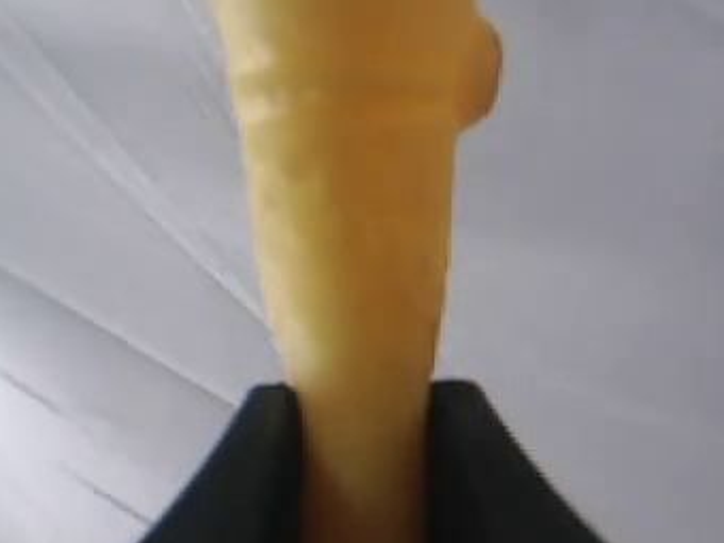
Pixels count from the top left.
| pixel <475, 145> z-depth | 469 millimetres |
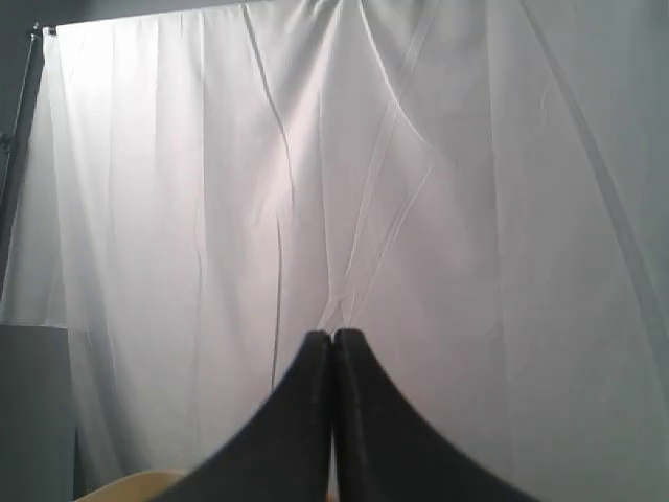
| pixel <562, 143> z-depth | 780 millimetres |
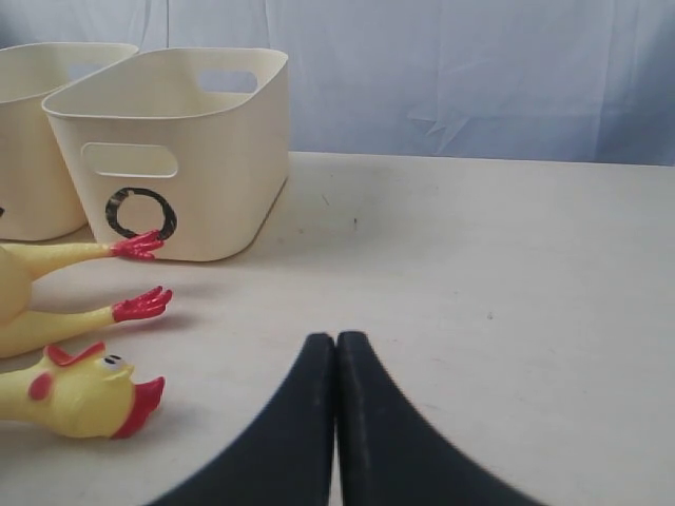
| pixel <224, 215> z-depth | 453 millimetres |
